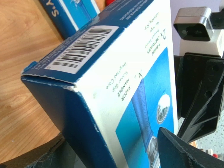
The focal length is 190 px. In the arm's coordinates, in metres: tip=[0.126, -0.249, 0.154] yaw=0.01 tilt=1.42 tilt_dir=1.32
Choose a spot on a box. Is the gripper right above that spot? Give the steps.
Box: at (104, 87)
Where the gripper would land: (4, 149)
Gap right in the image ≈ -0.060 m, ignoring height (the point only appears right of the landing spot because of the viewpoint)
Gap up in the image ≈ 0.004 m
Image right, in the arm's axes = (cos(yaw), sin(yaw)) = (cos(0.01), sin(0.01)) = (1.000, 0.010)
Image up, in the arm's axes = (-sin(yaw), cos(yaw)) = (-0.010, 1.000)
Move = gap right × image right + gap up × image up = -0.060 × (1.000, 0.010) + 0.004 × (-0.010, 1.000) = (-0.060, 0.003) m
New position = tip + move = (0.126, -0.249) + (-0.060, 0.003) = (0.066, -0.246) m
Length of the move = √((-0.060)² + 0.003²) = 0.060 m
Lined up (within 0.02 m)? 0.060 ≥ 0.02, so no
